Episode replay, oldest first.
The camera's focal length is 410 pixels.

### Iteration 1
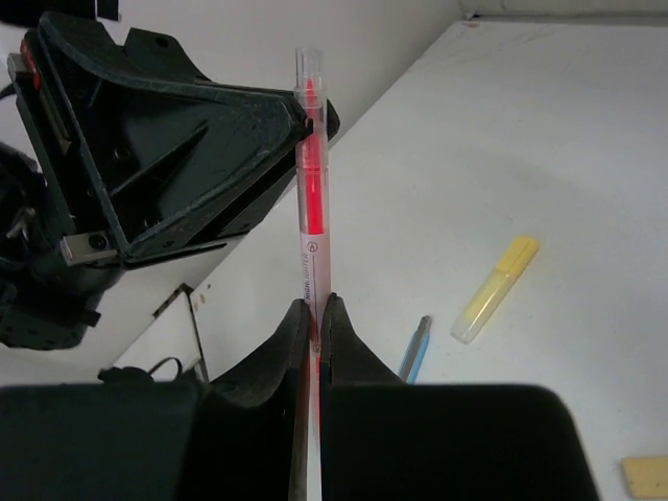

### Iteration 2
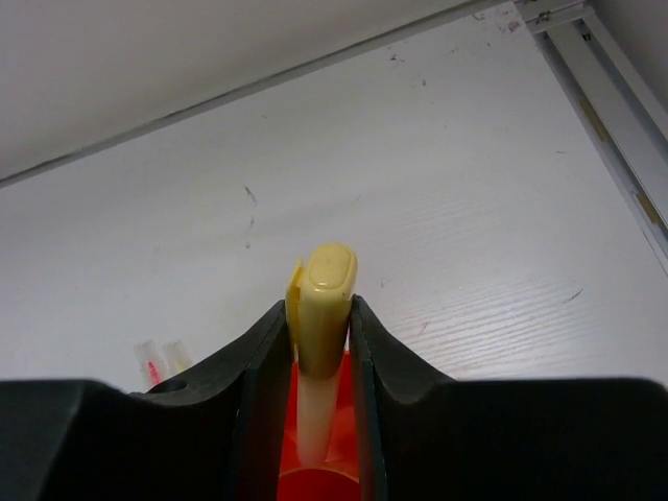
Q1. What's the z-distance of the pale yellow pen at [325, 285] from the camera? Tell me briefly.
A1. Estimated at 0.111 m.

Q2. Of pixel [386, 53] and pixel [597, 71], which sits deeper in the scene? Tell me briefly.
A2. Pixel [386, 53], by depth.

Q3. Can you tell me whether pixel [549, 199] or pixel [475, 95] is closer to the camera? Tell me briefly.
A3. It's pixel [549, 199].

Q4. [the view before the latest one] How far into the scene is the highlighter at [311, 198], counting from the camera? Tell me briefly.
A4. I'd say 0.131 m.

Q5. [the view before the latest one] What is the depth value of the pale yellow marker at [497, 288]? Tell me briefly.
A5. The depth is 0.384 m.

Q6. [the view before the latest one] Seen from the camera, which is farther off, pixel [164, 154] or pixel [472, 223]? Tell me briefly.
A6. Pixel [472, 223], by depth.

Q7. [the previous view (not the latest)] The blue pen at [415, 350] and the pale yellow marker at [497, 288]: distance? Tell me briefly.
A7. Straight line: 0.098 m.

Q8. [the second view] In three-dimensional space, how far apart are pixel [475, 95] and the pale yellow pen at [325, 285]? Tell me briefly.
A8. roughly 0.278 m

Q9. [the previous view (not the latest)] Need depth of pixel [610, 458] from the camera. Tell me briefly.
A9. About 0.276 m.

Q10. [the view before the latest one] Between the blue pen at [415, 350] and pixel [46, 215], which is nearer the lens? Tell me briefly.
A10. Pixel [46, 215] sits closer.

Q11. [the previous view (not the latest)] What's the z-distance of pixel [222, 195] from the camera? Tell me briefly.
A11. I'd say 0.135 m.

